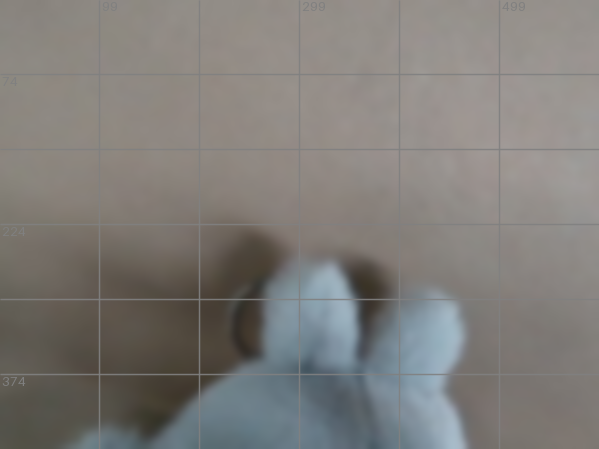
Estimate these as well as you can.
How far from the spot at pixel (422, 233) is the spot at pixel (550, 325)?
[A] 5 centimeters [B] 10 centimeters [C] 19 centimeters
[A] 5 centimeters
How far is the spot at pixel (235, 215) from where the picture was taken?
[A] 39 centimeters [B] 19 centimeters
[B] 19 centimeters
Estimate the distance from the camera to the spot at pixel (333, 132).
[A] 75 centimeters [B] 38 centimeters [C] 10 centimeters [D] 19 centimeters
[D] 19 centimeters
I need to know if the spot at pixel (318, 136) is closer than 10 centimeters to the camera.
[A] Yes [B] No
[B] No
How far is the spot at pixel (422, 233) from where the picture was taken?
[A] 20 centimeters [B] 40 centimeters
[A] 20 centimeters
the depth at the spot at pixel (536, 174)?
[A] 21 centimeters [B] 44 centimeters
[A] 21 centimeters
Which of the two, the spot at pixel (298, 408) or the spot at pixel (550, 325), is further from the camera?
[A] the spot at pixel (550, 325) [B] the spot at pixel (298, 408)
[A] the spot at pixel (550, 325)
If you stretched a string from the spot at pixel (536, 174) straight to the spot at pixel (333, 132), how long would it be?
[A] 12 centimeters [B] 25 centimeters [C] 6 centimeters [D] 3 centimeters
[C] 6 centimeters
